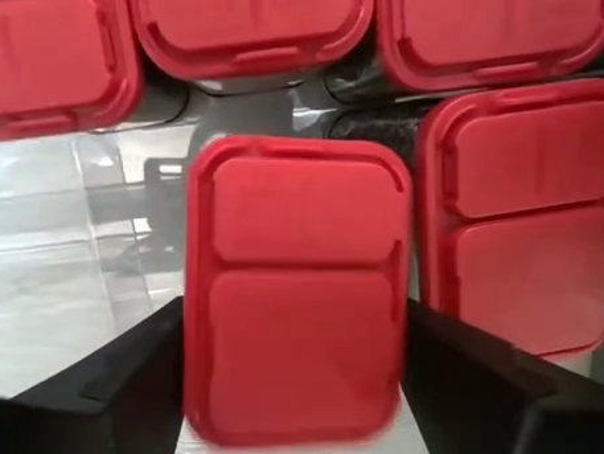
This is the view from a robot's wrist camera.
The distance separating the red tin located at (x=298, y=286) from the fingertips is 2.5 cm.
